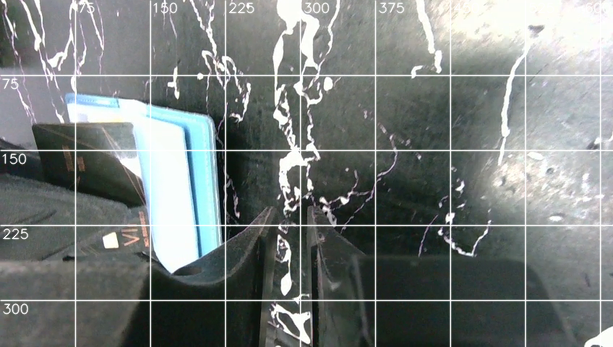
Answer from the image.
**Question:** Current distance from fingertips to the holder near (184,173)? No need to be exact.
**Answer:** 60 mm

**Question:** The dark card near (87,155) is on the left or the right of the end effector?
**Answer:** left

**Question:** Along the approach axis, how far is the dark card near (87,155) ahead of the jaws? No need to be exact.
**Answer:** 43 mm

